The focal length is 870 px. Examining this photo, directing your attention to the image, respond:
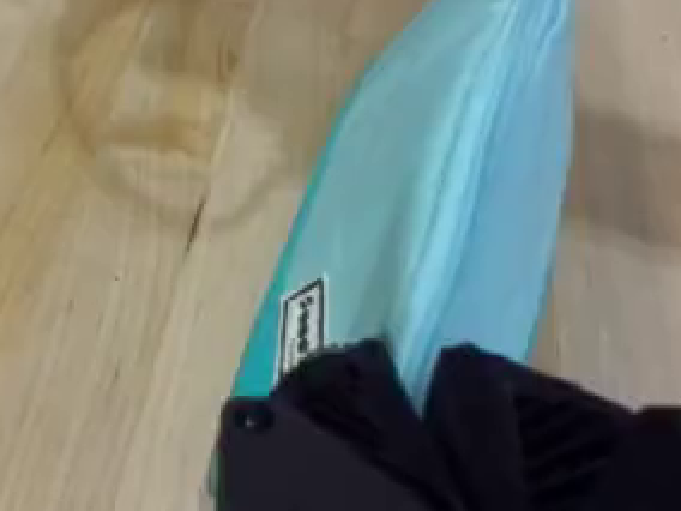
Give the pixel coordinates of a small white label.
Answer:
[300, 315]

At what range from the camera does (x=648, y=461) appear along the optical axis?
5.31 inches

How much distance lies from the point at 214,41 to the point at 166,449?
19.8 centimetres

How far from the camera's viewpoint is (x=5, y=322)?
282 mm

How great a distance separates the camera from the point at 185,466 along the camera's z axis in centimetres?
26.4

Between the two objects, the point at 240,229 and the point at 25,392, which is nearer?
the point at 25,392

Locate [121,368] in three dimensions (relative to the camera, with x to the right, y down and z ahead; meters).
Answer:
(-0.072, 0.037, 0.280)

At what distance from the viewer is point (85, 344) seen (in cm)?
28.3

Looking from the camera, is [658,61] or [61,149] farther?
[658,61]

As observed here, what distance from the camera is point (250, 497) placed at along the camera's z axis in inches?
4.74

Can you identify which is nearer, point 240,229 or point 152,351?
point 152,351

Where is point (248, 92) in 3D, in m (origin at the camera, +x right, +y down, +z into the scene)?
(-0.040, -0.069, 0.373)

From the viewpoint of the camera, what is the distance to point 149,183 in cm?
33.2

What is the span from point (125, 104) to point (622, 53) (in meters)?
0.233

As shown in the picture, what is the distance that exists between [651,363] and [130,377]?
0.597ft

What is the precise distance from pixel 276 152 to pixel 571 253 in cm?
12.0

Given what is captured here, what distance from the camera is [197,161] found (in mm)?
343

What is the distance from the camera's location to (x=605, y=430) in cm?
14.3
